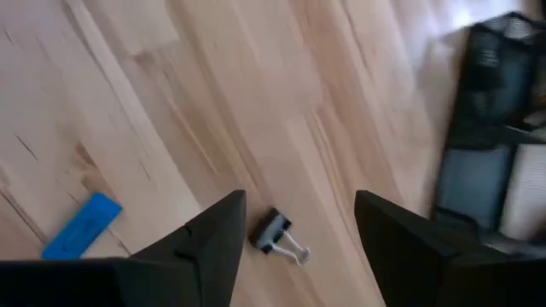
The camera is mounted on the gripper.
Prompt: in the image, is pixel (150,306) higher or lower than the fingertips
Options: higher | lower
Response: lower

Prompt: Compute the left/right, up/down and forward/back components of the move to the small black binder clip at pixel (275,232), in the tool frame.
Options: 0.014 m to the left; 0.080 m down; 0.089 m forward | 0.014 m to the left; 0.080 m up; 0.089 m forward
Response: 0.014 m to the left; 0.080 m down; 0.089 m forward

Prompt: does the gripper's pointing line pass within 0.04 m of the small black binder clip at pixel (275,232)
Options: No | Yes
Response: No

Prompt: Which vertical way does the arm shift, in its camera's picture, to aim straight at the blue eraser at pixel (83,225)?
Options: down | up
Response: down

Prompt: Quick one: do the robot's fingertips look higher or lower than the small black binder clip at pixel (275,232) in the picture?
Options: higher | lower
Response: higher

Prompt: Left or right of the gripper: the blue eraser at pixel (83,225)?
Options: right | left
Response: left

